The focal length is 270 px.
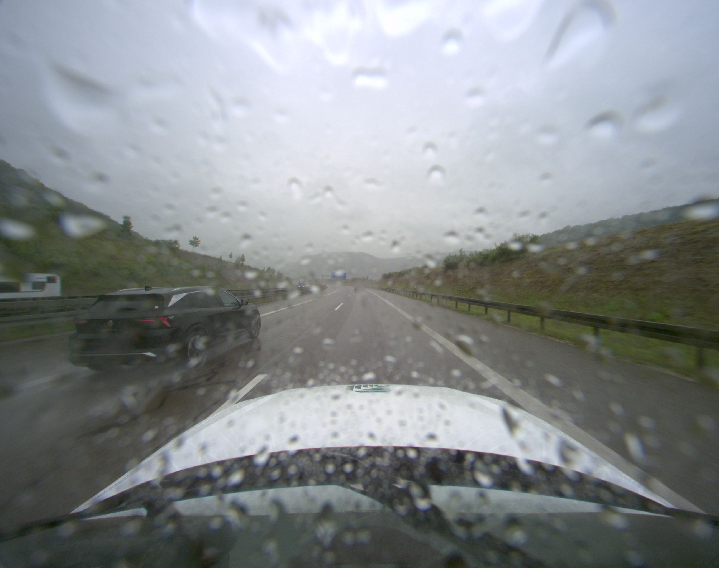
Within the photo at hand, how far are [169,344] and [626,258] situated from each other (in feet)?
60.4

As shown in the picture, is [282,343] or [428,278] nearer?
[282,343]

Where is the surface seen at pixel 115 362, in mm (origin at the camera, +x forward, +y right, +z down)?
(3415, -3164, 997)

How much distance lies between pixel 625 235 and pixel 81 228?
261ft

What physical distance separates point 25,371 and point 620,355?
9.25 meters

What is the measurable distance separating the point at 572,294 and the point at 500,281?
28.4 ft

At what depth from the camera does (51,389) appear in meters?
2.87

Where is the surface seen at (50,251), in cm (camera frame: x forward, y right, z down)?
(3555, -4148, -407)

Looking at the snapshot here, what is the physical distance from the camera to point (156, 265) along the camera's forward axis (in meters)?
50.9

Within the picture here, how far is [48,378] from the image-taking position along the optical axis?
305 centimetres

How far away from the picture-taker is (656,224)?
14945 mm

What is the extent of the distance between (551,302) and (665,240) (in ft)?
18.2

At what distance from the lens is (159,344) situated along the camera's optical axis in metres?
3.99

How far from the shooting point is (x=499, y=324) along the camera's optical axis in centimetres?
985

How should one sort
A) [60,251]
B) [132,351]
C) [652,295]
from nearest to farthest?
[132,351] → [652,295] → [60,251]

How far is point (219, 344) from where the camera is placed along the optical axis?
5.89 metres

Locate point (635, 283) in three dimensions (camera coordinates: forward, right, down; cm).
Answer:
(1102, 1111, 6)

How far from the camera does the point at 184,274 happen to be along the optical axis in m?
55.2

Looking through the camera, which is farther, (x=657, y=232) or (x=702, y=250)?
(x=657, y=232)

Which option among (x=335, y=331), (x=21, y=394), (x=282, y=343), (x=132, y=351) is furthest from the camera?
(x=335, y=331)

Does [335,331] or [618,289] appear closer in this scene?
[335,331]

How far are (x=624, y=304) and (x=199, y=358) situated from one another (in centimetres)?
1387

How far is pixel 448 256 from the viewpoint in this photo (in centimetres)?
4308
